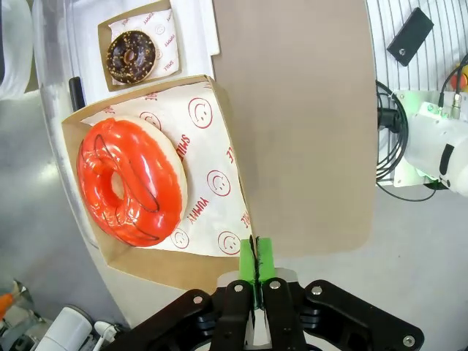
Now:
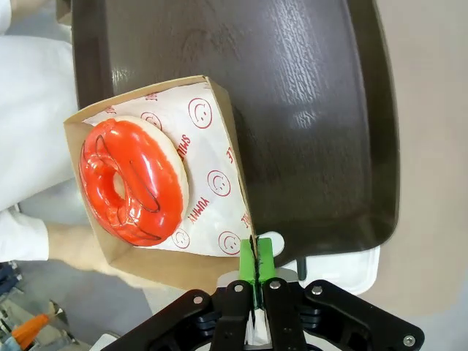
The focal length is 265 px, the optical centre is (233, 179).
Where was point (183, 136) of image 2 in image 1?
moved
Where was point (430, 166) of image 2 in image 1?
[281, 62]
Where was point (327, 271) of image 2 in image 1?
hidden
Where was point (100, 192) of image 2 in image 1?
moved
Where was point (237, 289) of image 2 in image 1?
on the gripper
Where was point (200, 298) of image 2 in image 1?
on the gripper
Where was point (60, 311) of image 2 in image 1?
[23, 289]
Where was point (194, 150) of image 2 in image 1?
moved
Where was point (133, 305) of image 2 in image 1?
[85, 273]
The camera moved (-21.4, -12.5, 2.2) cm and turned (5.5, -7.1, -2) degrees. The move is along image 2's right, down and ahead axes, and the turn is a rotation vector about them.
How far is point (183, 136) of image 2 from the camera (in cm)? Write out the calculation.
In image 1: it moved, so can't triangulate
Depth by eye ≈ 15.6 cm
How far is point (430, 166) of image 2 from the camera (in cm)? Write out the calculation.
In image 1: (281, 62)
Lens distortion: too large to triangulate
Depth by eye ≈ 37.7 cm
